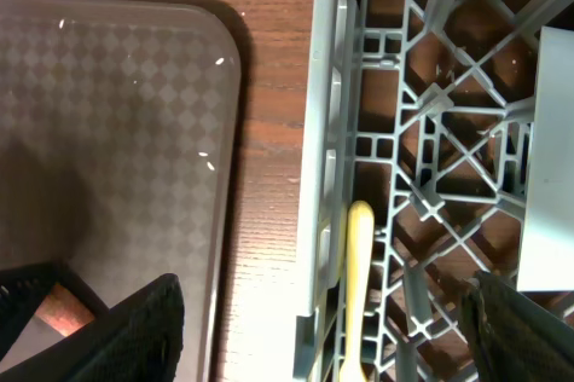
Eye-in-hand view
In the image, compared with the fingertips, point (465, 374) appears lower.
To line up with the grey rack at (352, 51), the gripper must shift right.
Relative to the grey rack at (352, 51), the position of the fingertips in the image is lower.
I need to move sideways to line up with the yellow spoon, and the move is 26 mm right.
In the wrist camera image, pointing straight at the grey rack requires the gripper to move up.
